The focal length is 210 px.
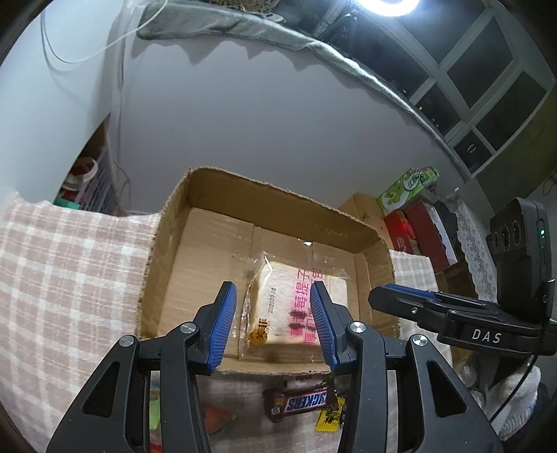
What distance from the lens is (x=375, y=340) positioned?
0.068m

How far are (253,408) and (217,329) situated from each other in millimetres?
154

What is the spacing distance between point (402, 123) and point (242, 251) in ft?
2.260

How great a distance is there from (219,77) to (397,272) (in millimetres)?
588

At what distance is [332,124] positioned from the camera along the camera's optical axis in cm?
57.8

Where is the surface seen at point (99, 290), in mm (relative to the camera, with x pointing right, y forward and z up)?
(-169, 149, -56)

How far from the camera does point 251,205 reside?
0.235m

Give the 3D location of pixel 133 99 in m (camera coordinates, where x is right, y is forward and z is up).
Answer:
(-0.383, 0.404, 0.358)

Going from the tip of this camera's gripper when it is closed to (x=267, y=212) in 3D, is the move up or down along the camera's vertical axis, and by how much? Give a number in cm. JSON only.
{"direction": "up", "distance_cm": 5.7}

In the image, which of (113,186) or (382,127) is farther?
(113,186)

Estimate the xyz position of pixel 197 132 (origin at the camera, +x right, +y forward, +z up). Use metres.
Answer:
(-0.227, 0.553, 0.289)

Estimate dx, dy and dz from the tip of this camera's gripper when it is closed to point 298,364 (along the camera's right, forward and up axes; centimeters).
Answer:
(2.3, 4.6, -9.3)

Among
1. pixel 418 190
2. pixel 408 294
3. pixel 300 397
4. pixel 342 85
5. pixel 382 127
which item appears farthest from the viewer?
pixel 418 190

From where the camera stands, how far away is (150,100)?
16.68 inches

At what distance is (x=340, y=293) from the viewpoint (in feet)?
0.706

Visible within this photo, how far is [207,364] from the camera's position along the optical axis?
0.208ft

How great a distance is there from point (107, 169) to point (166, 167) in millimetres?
225

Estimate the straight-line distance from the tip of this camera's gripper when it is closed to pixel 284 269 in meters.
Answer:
0.070

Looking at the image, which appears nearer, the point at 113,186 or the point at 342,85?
the point at 342,85

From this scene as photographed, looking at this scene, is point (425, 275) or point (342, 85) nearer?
point (425, 275)

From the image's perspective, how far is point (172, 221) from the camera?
177 millimetres

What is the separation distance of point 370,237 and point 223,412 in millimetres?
270

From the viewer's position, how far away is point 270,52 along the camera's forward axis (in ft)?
1.230

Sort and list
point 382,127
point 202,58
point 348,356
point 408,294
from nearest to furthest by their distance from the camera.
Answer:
point 348,356 < point 408,294 < point 202,58 < point 382,127

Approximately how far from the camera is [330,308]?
0.303 feet

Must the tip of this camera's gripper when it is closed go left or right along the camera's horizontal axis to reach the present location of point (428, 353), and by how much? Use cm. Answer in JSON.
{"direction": "right", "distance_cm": 5.7}

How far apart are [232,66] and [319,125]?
31.1 cm
